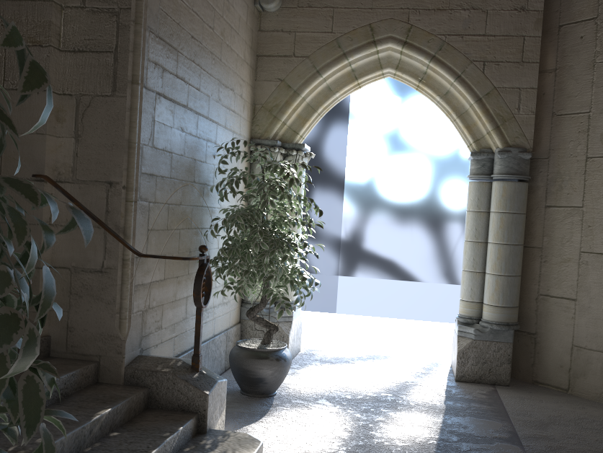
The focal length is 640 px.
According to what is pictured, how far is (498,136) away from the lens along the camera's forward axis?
4.68 metres

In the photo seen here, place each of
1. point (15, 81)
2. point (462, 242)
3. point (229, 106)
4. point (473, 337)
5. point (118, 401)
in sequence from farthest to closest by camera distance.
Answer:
point (462, 242), point (473, 337), point (229, 106), point (15, 81), point (118, 401)

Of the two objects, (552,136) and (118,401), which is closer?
(118,401)

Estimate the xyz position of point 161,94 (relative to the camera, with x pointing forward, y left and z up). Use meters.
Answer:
(3.28, 0.70, 0.66)

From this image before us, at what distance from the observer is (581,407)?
419 centimetres

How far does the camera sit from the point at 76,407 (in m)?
2.63

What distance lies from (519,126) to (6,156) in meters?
3.41

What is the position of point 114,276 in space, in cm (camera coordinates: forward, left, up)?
(303, 88, -24)

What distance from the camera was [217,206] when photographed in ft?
14.1

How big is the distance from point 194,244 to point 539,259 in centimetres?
262

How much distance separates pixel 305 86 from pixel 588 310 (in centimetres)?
266

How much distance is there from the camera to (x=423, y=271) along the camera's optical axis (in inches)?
261

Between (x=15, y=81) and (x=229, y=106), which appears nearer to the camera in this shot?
(x=15, y=81)

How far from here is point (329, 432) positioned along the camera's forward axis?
3.41 meters

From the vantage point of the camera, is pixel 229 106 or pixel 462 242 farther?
pixel 462 242

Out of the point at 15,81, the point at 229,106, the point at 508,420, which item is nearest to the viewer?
the point at 15,81

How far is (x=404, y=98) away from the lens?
6.66 metres

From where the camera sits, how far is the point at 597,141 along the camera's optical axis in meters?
4.46

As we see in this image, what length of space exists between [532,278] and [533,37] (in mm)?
1787

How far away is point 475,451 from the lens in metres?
3.23

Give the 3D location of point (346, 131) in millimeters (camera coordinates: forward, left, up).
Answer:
(6765, -481, 999)

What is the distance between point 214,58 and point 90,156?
1.30 meters

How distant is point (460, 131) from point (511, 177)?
1.87ft
